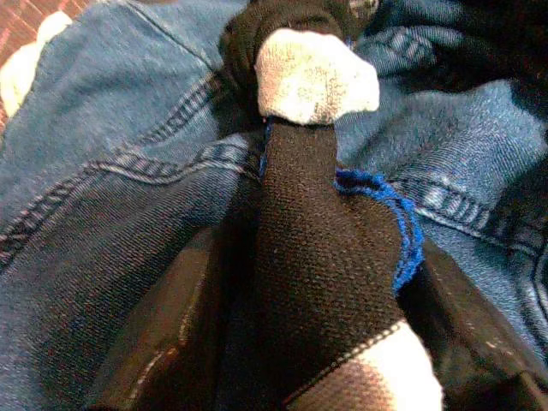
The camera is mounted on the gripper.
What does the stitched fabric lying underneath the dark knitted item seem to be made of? It seems to be made of denim.
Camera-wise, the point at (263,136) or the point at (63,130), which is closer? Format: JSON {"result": "point at (263,136)"}
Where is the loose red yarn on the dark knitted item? The loose yarn is blue, not red.
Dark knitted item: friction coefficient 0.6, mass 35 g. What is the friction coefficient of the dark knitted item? The friction coefficient of the dark knitted item is 0.6.
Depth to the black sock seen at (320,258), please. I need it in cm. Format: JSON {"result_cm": 6.2}
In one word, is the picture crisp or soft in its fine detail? Soft
